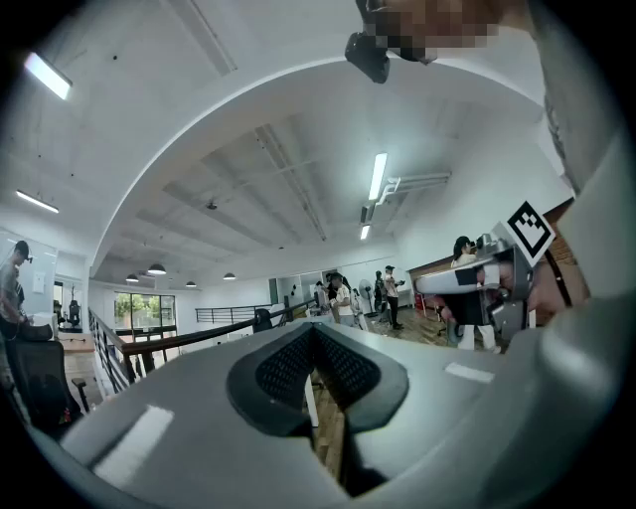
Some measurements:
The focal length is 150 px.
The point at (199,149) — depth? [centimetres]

72.3 cm

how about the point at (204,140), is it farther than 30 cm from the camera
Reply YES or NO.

YES

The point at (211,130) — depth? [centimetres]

62.3 cm

